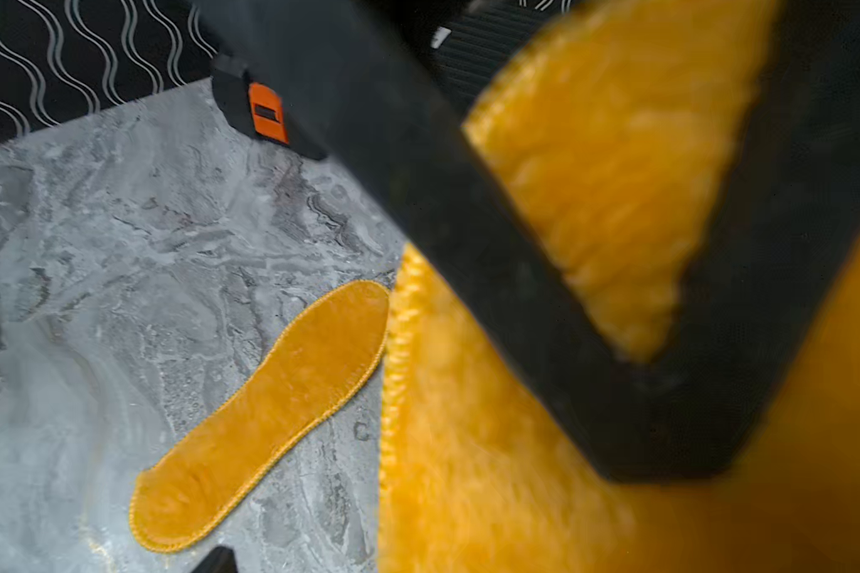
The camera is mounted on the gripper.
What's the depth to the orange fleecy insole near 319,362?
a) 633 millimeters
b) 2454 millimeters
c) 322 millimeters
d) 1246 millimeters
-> c)
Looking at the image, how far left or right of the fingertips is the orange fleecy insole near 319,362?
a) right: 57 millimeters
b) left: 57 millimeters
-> b)
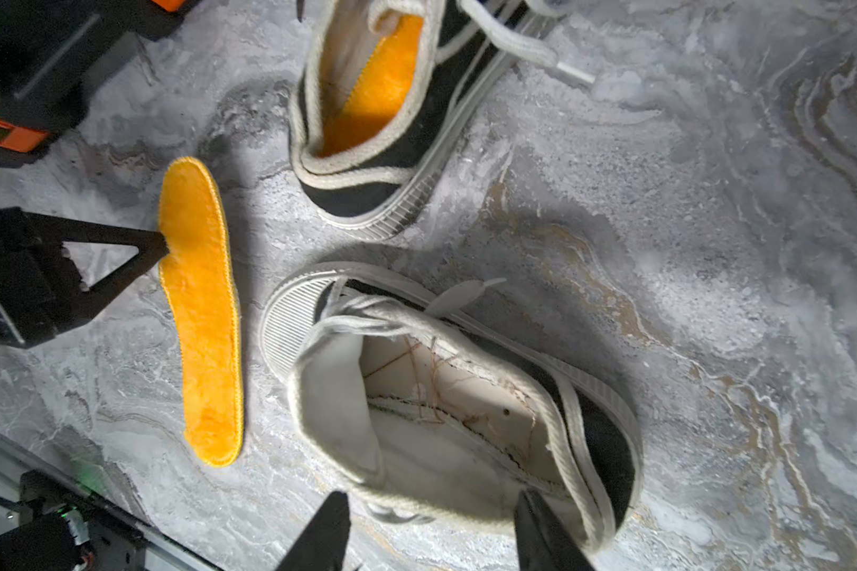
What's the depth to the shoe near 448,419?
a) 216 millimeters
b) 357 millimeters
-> a)
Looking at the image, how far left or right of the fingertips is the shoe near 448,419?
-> right: 7 millimeters
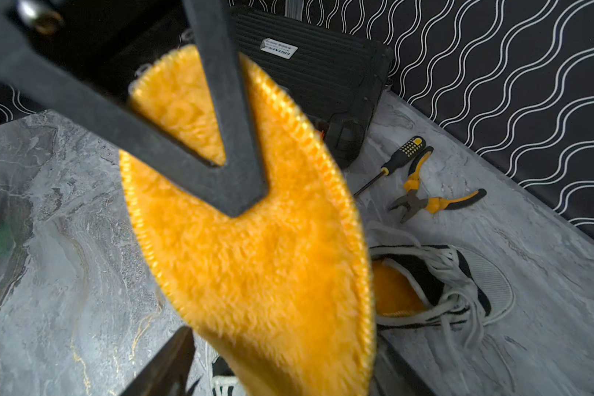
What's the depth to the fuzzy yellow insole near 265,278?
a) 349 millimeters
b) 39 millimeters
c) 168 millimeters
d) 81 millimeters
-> d)
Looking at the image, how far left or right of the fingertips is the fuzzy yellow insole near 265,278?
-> left: 5 millimeters
